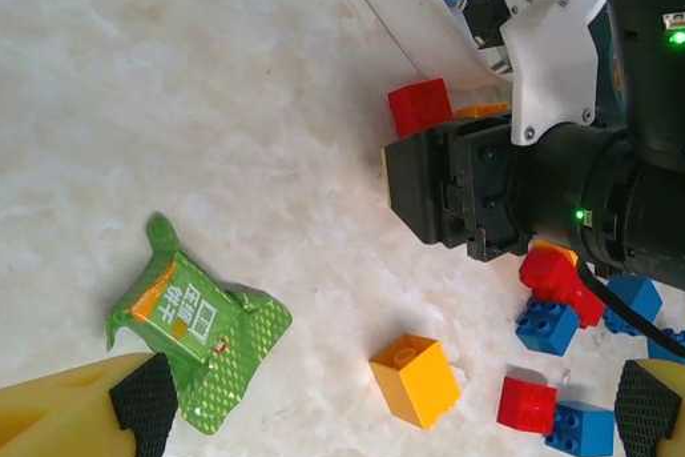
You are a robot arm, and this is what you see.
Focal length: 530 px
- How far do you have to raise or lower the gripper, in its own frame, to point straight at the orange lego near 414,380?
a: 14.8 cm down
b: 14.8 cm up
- a
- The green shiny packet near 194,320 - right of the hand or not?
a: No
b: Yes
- a
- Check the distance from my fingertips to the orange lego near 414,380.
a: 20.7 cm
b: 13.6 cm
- a
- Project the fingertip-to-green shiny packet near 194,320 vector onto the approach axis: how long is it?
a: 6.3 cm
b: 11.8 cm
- b
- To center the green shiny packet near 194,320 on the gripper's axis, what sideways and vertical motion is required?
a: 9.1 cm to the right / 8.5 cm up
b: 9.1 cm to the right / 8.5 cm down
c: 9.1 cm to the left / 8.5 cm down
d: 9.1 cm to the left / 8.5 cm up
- c
